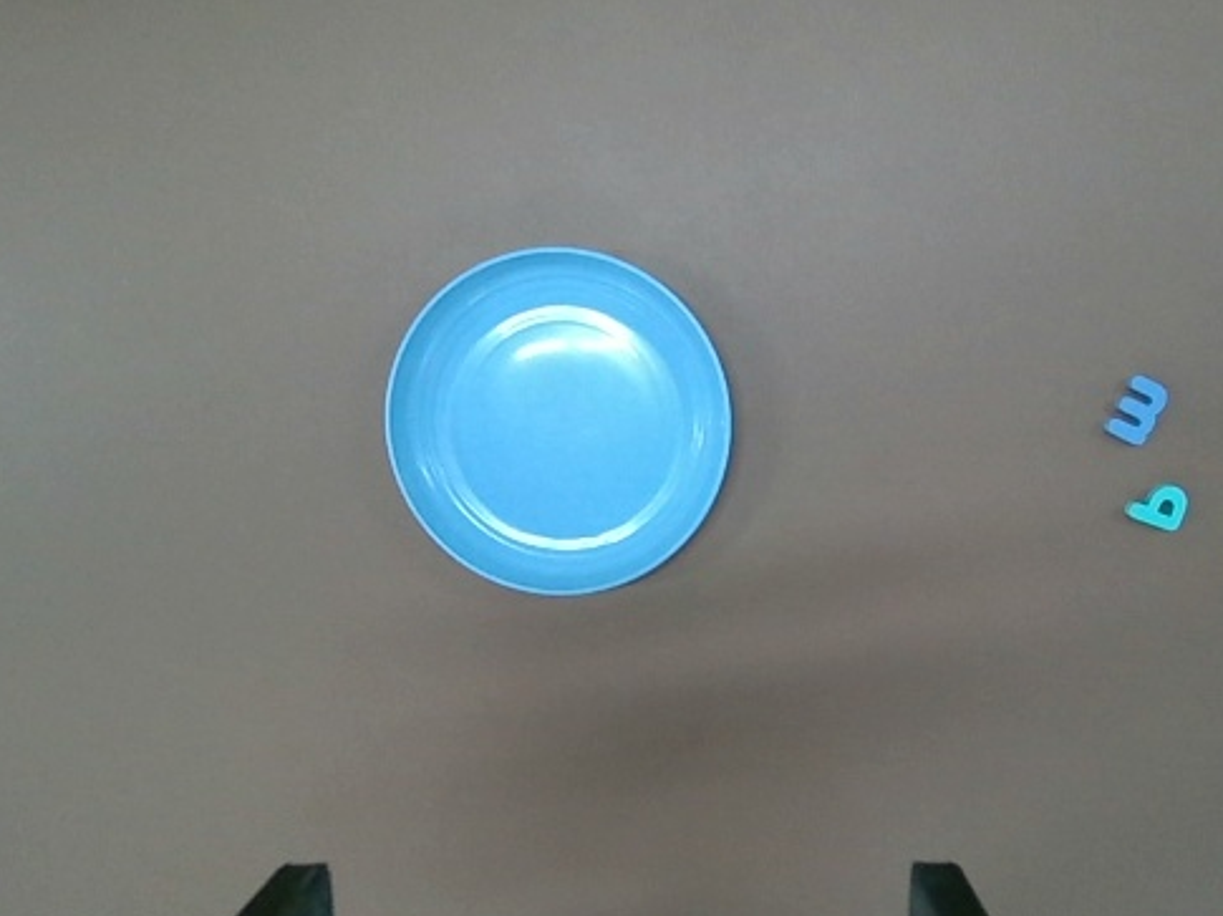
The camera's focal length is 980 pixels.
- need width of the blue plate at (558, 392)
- Approximately 0.196 m.
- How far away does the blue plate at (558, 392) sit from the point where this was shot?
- 0.571 m.
